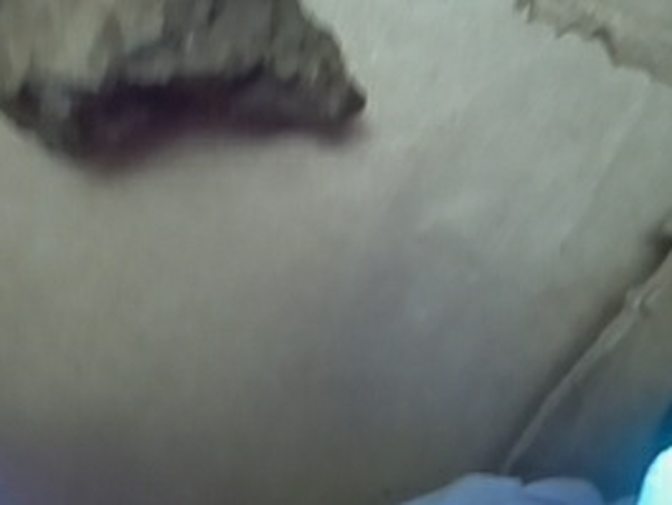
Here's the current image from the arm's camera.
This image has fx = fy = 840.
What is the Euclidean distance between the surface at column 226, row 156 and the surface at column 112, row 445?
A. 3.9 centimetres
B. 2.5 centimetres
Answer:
A
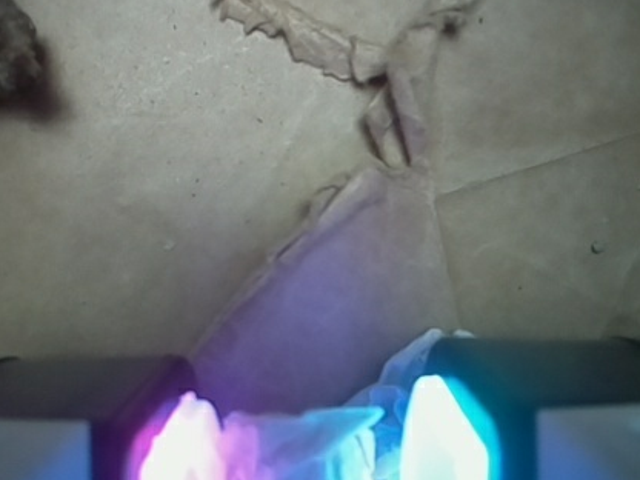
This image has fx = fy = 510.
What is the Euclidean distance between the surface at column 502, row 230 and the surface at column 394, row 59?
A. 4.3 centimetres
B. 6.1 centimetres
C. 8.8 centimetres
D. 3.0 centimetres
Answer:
D
